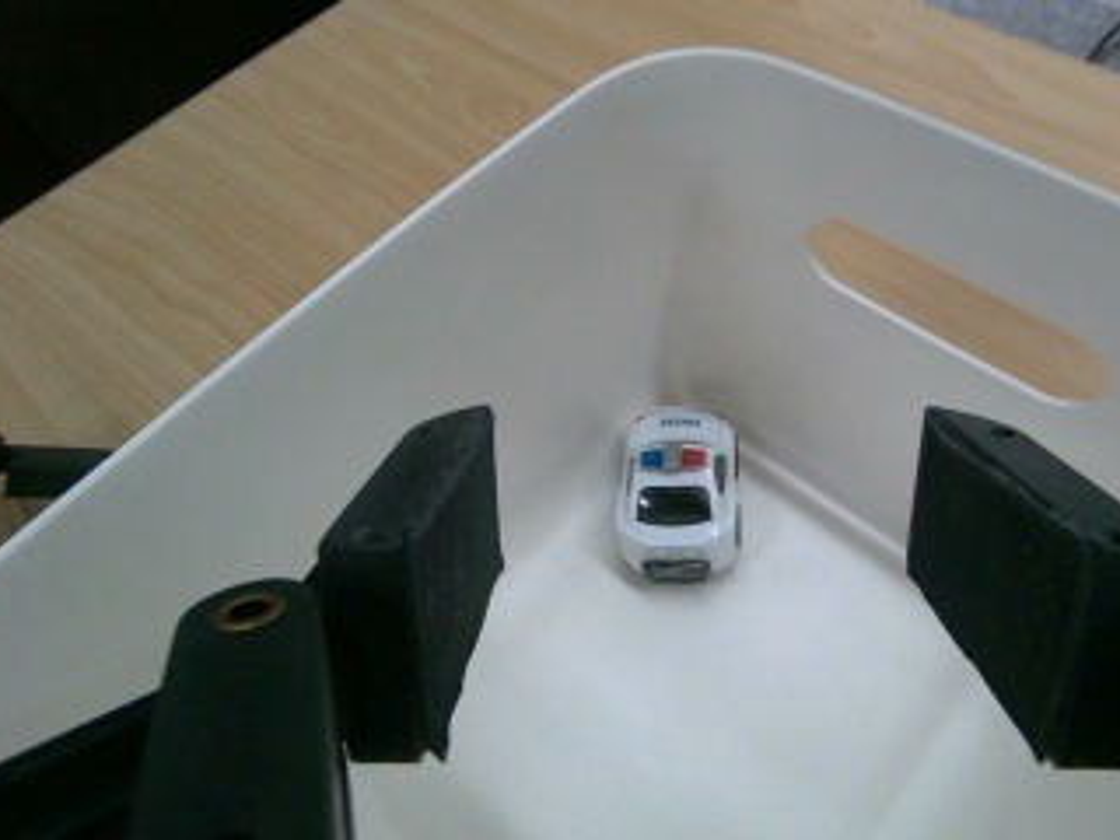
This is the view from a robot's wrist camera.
How wide is the car seen at x=680, y=533, so I know how far to open the claw? around 0.038m
Can you estimate how long the car seen at x=680, y=533 is? around 0.060m
What is the depth value of the white bin seen at x=757, y=708? around 0.243m
